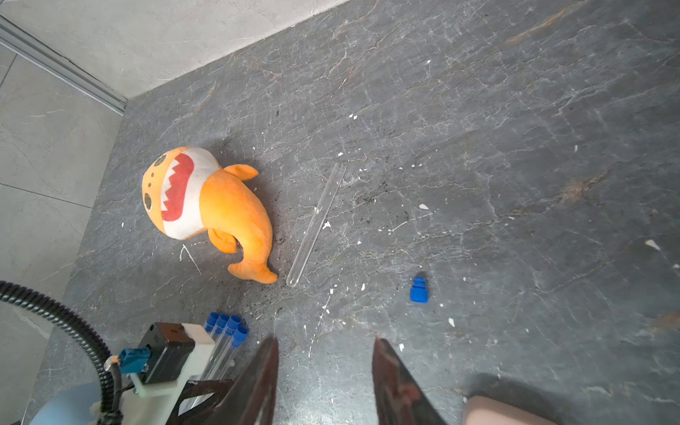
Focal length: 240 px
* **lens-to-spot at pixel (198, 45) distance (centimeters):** 50.1
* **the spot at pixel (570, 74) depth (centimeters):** 22.7
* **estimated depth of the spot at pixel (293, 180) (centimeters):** 33.1
